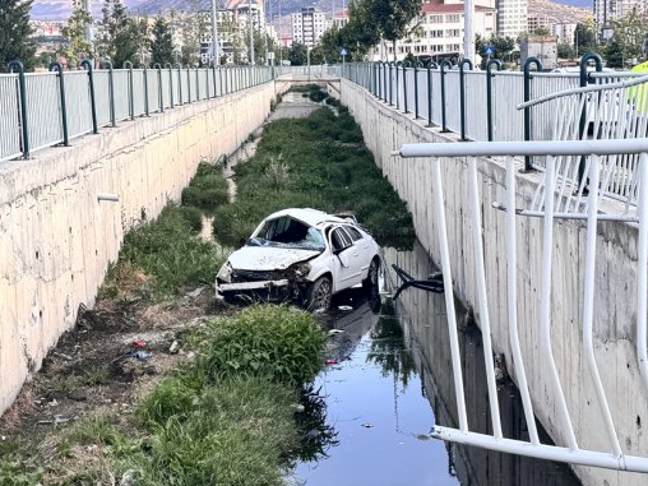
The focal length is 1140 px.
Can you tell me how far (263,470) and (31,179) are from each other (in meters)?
4.77

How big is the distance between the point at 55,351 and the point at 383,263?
26.2 ft

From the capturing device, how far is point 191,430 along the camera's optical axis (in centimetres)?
952

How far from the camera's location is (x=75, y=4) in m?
29.8

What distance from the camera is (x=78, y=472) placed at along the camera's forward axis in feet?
28.3

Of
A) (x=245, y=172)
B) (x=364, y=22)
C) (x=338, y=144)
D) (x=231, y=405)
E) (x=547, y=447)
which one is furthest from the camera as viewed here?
(x=364, y=22)

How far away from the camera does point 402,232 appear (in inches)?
865

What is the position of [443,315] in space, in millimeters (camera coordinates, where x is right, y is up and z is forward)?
(1667, -1016, 15906)

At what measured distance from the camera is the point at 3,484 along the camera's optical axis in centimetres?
816

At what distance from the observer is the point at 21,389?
11.1m

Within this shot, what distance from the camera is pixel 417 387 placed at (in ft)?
42.2

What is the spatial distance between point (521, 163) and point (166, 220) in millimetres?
11179

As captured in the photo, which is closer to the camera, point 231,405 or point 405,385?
point 231,405

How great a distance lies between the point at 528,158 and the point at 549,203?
762 centimetres

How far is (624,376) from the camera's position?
7633mm

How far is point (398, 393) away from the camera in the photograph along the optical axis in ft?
41.3

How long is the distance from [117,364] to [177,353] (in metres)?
0.81

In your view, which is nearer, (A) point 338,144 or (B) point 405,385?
(B) point 405,385

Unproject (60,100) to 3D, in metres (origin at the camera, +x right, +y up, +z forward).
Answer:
(-3.52, 1.91, 15.27)

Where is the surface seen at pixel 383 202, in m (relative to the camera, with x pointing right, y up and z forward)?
(1.28, 0.88, 24.55)

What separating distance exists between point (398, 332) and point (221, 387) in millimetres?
4578

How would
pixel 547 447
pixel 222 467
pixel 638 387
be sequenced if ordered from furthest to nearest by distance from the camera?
pixel 222 467
pixel 638 387
pixel 547 447

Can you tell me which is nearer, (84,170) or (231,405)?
(231,405)
